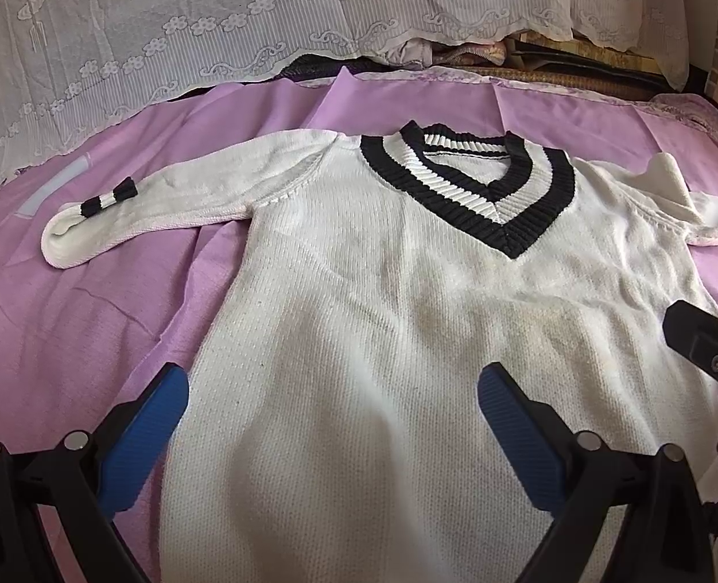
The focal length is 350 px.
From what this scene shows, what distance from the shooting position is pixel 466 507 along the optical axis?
0.111 m

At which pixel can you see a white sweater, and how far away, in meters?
[381, 352], 0.165 meters

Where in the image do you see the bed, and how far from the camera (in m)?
[49, 306], 0.189 m

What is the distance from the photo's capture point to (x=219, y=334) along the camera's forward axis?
0.548 ft

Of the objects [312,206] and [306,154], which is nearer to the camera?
[312,206]

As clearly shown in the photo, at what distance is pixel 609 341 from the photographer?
14.9 cm

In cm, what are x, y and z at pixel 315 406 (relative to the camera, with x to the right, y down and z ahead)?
(-1.7, 4.8, 14.2)

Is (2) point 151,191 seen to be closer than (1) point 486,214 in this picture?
No

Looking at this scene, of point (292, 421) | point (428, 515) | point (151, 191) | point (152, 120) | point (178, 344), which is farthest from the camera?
point (152, 120)

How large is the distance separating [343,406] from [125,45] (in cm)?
77.9

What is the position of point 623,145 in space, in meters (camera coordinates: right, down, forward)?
(0.362, -0.186, 0.346)

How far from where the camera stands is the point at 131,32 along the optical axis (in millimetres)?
452

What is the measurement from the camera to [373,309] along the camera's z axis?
18.3cm

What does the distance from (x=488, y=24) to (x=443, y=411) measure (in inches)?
27.23

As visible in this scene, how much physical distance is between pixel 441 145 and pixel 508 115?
5.61 inches

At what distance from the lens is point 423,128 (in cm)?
36.8

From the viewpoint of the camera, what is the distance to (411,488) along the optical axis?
11.8 centimetres

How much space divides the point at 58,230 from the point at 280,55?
536mm

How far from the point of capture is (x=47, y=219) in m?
0.272
